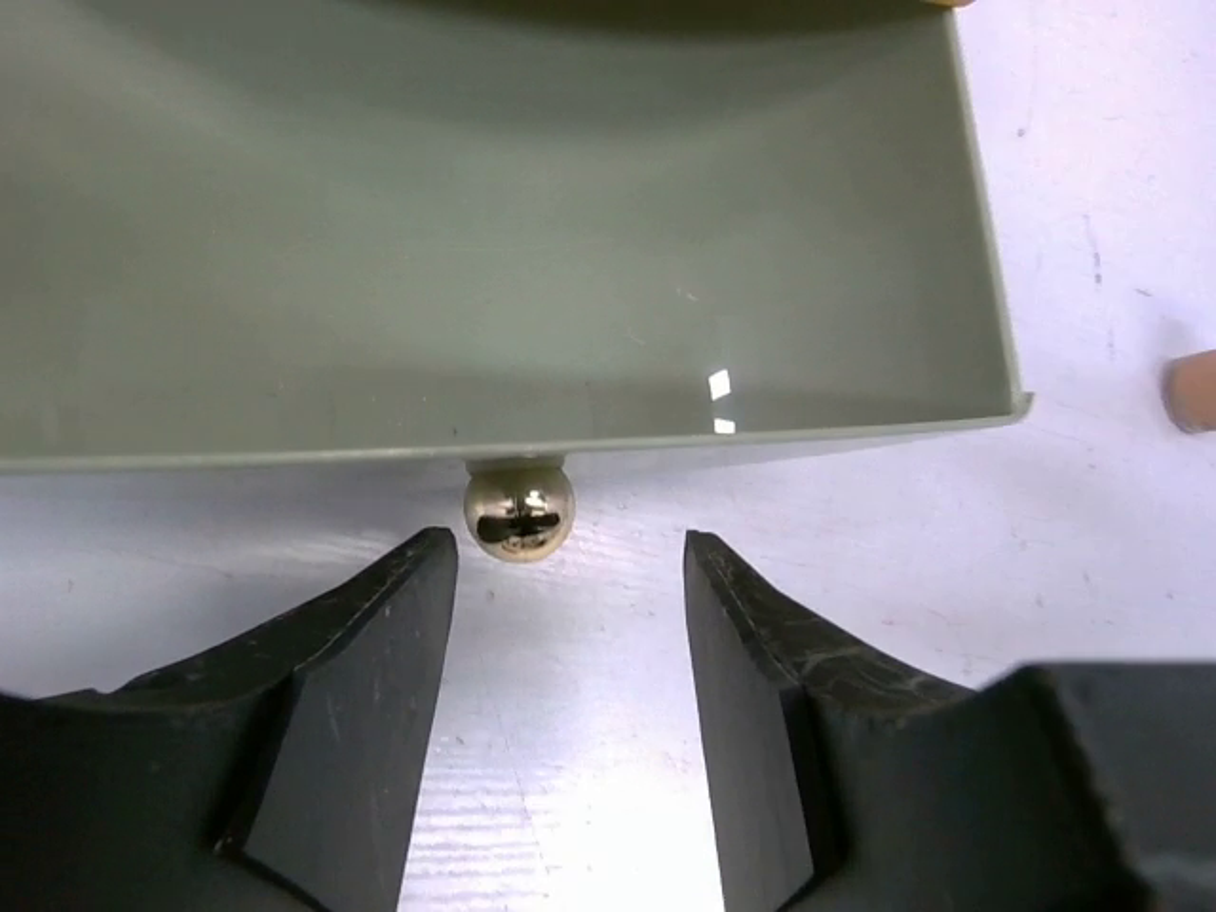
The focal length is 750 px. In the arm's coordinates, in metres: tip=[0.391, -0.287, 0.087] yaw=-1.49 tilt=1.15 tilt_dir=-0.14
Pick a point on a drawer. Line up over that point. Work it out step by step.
Drawer: pixel (570, 285)
Where the gripper would land: (560, 548)
Error right in the picture ≈ 0.022 m
Error up in the picture ≈ 0.082 m
Picture right, in the arm's axes = (cos(yaw), sin(yaw)) = (cos(-1.49), sin(-1.49)) = (0.081, -0.997)
Picture up, in the arm's axes = (-sin(yaw), cos(yaw)) = (0.997, 0.081)
Move = error right × picture right + error up × picture up = 0.022 × (0.081, -0.997) + 0.082 × (0.997, 0.081) = (0.084, -0.015) m
Goal = tip + move = (0.391, -0.287) + (0.084, -0.015) = (0.475, -0.302) m
Length of the move = √(0.084² + (-0.015)²) = 0.085 m
Lined up before the move (within 0.02 m)? 0.085 ≥ 0.02, so no
